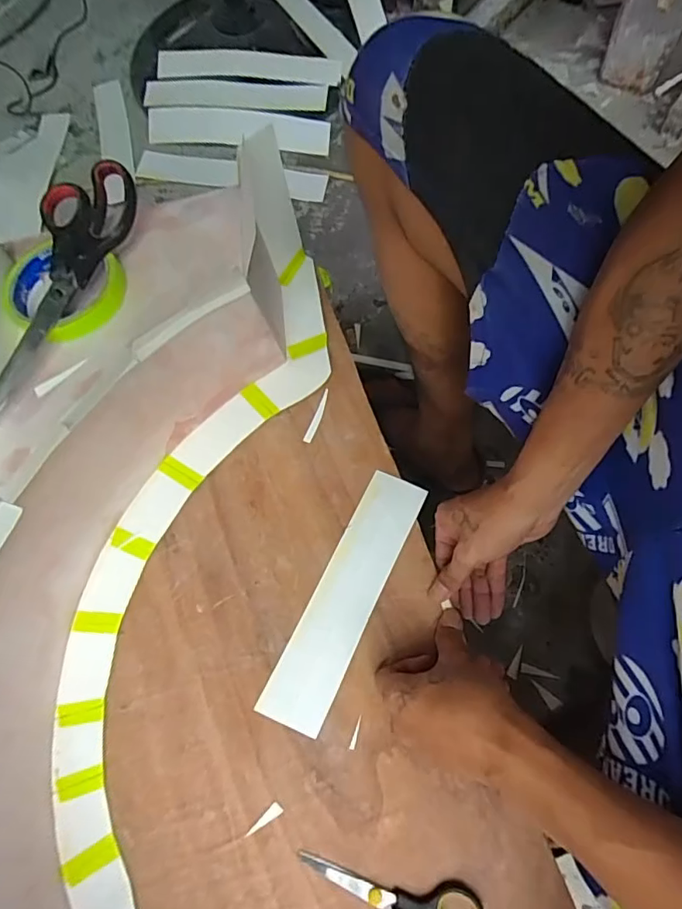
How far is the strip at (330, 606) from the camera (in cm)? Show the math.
Edge pixels: (407, 481), (284, 727)
Physical size: about 24.8 cm
Apparent size = sqrt((407 - 284)^2 + (727 - 481)^2) = 275 px
Focal length: about 510 px
Distance from the camera = focal length * physical size / apparent size = 510 * 24.8 / 275 = 46.0 cm
